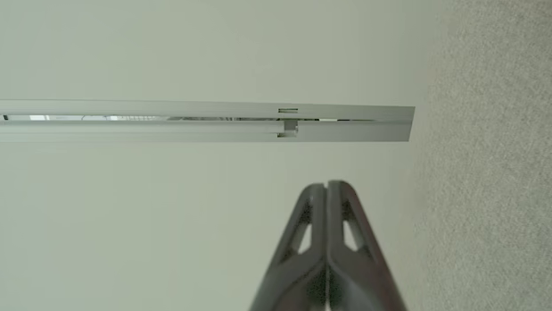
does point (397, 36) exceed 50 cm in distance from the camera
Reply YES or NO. YES
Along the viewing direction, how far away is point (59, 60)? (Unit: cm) 76.6 cm.
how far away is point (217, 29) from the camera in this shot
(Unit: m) I'd estimate 0.728 m.
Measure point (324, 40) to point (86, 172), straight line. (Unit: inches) It comes to 20.6 in.
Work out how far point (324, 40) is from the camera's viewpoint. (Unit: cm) Roughly 73.1 cm.
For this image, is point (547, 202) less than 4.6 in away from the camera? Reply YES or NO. NO
